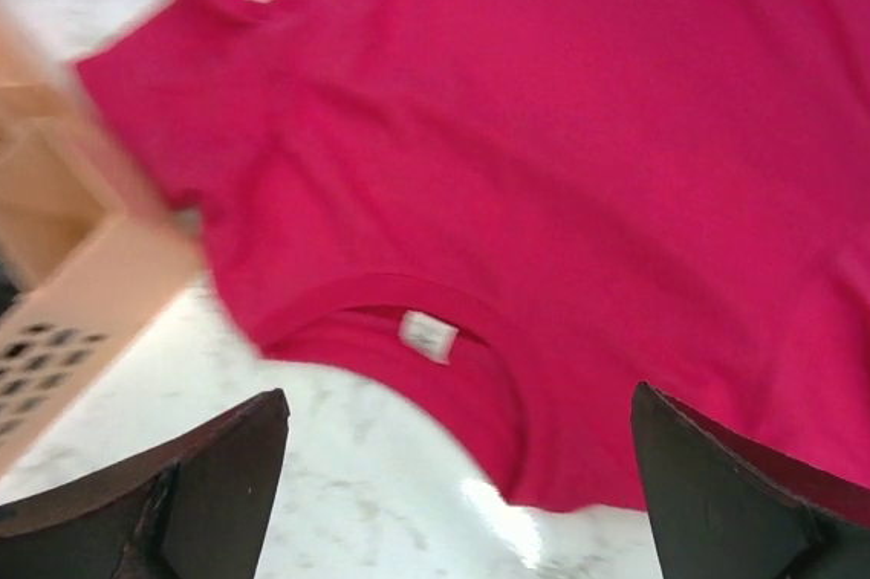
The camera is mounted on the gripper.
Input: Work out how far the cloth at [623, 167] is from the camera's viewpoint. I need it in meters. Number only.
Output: 0.352
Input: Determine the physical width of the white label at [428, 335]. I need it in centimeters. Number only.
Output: 3.1
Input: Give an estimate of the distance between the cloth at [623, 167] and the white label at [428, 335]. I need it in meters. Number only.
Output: 0.151
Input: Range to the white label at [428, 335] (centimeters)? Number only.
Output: 34.0
